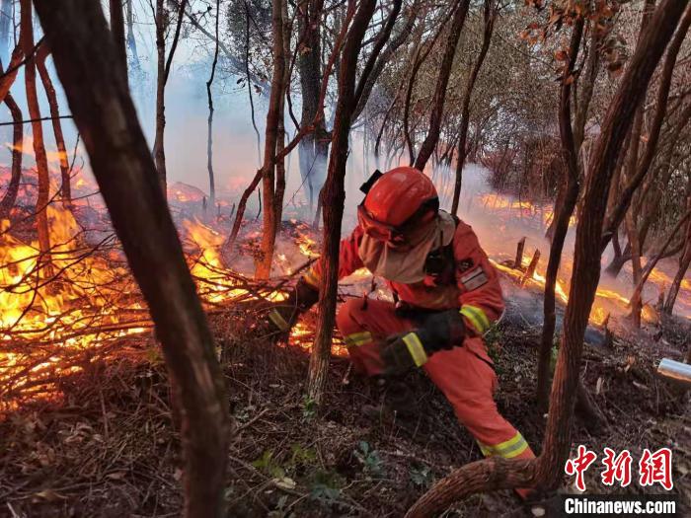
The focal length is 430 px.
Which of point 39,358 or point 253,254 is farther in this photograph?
point 253,254

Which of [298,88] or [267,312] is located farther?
[298,88]

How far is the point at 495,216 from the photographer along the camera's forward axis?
14602 millimetres

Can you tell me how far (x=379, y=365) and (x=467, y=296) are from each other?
2.50 feet

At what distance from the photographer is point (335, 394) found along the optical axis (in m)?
3.09

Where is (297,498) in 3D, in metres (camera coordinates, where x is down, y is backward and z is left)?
(1.18, -2.11, 0.24)

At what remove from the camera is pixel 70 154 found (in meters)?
10.9

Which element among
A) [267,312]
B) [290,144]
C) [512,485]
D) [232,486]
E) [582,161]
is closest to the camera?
[512,485]

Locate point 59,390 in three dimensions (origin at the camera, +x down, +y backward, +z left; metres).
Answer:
(0.72, -2.35, 1.56)

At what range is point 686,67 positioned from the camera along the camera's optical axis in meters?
6.91

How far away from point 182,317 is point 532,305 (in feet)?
18.0

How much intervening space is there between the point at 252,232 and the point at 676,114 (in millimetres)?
7968

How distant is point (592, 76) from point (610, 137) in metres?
2.46

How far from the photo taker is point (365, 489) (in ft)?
7.64

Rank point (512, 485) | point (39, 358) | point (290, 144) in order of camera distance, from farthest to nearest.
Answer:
point (290, 144)
point (39, 358)
point (512, 485)

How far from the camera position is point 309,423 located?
265cm

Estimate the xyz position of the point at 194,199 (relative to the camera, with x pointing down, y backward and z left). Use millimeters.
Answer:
(-1419, -10297, 3607)

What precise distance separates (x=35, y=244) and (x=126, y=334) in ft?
7.98

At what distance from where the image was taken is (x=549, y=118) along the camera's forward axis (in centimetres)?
1074

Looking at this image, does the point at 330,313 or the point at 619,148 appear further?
the point at 330,313

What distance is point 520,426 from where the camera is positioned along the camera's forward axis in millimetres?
3285

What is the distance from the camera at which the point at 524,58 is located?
9.80 m

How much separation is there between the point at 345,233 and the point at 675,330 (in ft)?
19.4
